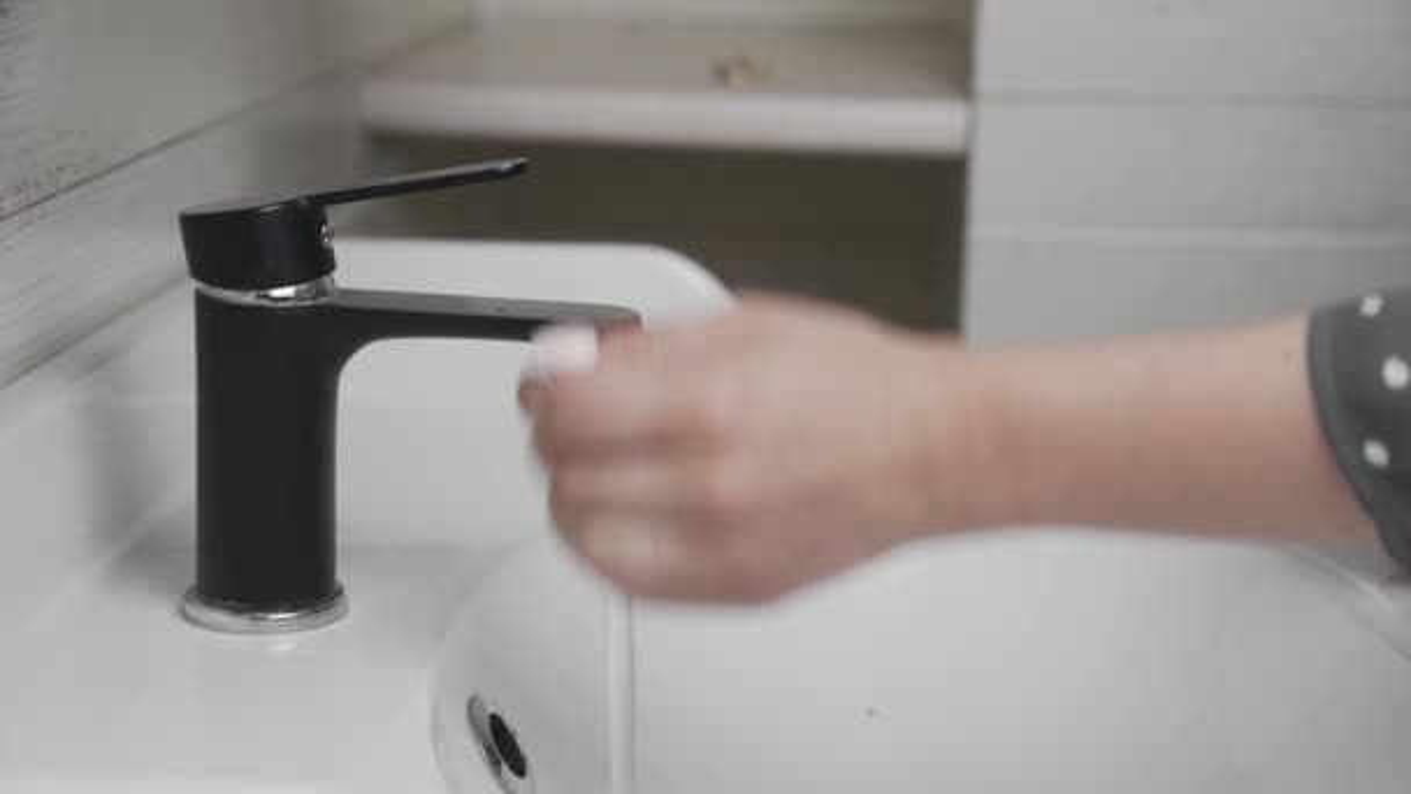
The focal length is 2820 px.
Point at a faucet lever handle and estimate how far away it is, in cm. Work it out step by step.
Pixel: (293, 228)
Edge pixels: (186, 261), (525, 163)
Apparent span = √((525 - 186)² + (261 - 163)²) = 353 px
True span ≈ 10.5 cm
Distance = focal length × true span / apparent span = 2820 × 10.5 / 353 = 83.9 cm
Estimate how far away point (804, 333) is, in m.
0.68
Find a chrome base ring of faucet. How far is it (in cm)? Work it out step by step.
Pixel: (263, 616)
Edge pixels: (182, 616), (346, 614)
Apparent span = √((346 - 182)² + (616 - 614)²) = 164 px
True span ≈ 5.1 cm
Distance = focal length × true span / apparent span = 2820 × 5.1 / 164 = 87.7 cm
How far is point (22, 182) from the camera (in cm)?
89.7
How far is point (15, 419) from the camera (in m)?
0.86
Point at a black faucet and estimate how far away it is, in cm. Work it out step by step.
Pixel: (298, 388)
Edge pixels: (214, 625), (372, 184)
Apparent span = √((372 - 214)² + (625 - 184)²) = 468 px
True span ≈ 14.1 cm
Distance = focal length × true span / apparent span = 2820 × 14.1 / 468 = 85.0 cm
